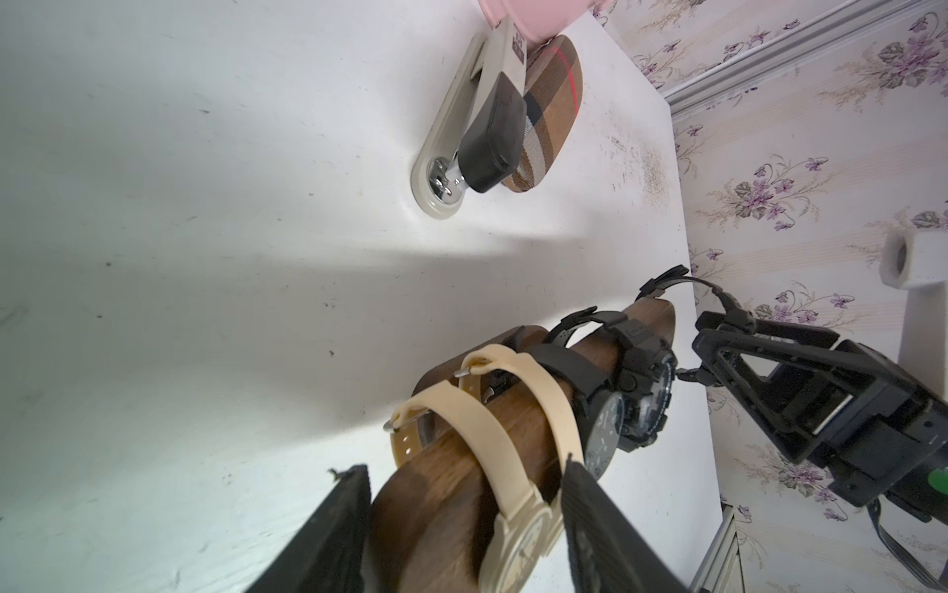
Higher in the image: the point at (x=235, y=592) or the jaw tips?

The jaw tips

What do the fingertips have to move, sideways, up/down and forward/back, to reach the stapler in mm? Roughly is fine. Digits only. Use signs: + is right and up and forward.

+2, +73, +125

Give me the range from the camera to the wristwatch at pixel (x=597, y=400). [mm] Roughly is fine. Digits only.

144

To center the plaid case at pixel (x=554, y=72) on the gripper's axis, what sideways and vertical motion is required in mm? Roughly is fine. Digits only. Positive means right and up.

+68, +114

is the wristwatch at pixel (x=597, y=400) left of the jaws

No

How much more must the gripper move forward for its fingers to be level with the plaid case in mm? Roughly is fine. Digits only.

243

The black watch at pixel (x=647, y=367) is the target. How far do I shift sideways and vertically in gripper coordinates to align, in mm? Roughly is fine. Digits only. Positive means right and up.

+94, -24

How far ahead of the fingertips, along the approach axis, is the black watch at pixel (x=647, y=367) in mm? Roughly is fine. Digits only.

77

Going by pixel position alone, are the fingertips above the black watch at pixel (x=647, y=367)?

No

